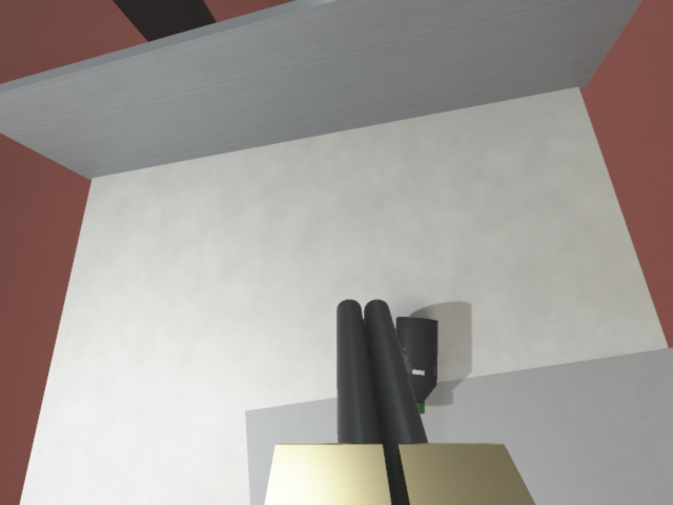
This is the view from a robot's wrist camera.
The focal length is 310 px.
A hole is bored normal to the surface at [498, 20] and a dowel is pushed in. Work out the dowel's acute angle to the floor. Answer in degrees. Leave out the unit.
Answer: 0
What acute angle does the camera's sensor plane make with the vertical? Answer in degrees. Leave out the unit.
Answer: 69
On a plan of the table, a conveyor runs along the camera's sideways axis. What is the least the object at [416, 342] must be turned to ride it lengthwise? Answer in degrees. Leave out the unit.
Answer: 84
